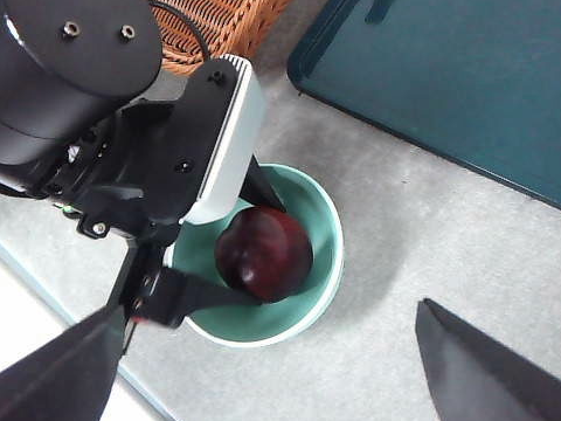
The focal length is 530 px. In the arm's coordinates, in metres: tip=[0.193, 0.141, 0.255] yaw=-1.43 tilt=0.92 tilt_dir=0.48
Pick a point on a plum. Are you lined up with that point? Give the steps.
Plum: at (263, 253)
Where the gripper would land if it went straight down: (423, 408)
Offset right in the picture ≈ -0.068 m
Offset up in the picture ≈ 0.077 m
Picture right, in the arm's axes = (cos(yaw), sin(yaw)) = (cos(-1.43), sin(-1.43)) = (0.140, -0.990)
Picture up, in the arm's axes = (-sin(yaw), cos(yaw)) = (0.990, 0.140)
Move = offset right × picture right + offset up × picture up = -0.068 × (0.140, -0.990) + 0.077 × (0.990, 0.140) = (0.067, 0.078) m
Goal = tip + move = (0.193, 0.141) + (0.067, 0.078) = (0.260, 0.219) m
Distance to move = √(0.067² + 0.078²) = 0.103 m
Lined up (within 0.02 m)? 0.103 ≥ 0.02, so no
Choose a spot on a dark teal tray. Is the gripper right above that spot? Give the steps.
Dark teal tray: at (482, 64)
Where the gripper would land if it went straight down: (423, 408)
Offset right in the picture ≈ 0.072 m
Offset up in the picture ≈ 0.225 m
Picture right, in the arm's axes = (cos(yaw), sin(yaw)) = (cos(-1.43), sin(-1.43)) = (0.140, -0.990)
Picture up, in the arm's axes = (-sin(yaw), cos(yaw)) = (0.990, 0.140)
Move = offset right × picture right + offset up × picture up = 0.072 × (0.140, -0.990) + 0.225 × (0.990, 0.140) = (0.233, -0.040) m
Goal = tip + move = (0.193, 0.141) + (0.233, -0.040) = (0.426, 0.101) m
Distance to move = √(0.233² + (-0.040)²) = 0.236 m
Lined up (within 0.02 m)? 0.236 ≥ 0.02, so no
